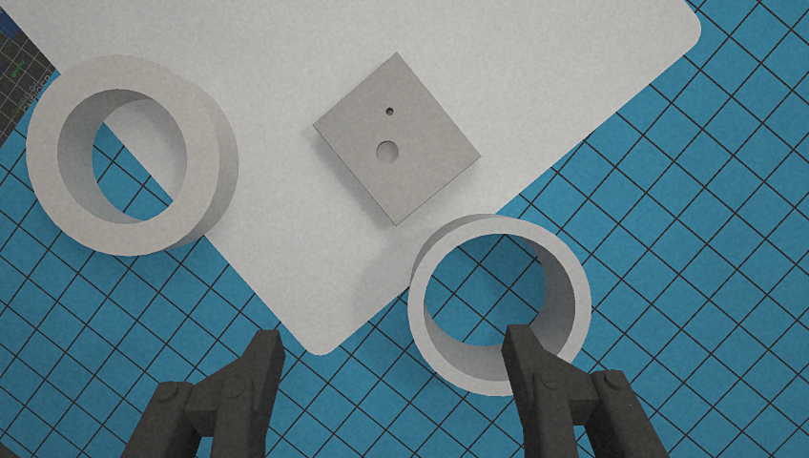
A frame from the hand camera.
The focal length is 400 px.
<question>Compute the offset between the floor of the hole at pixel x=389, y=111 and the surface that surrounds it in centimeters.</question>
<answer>0.9</answer>
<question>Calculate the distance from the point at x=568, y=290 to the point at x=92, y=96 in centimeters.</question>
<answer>28.3</answer>
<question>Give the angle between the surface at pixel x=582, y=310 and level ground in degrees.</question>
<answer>0</answer>
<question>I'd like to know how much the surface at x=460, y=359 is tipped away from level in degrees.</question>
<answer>90</answer>
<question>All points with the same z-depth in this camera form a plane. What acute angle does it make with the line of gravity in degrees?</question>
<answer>85</answer>
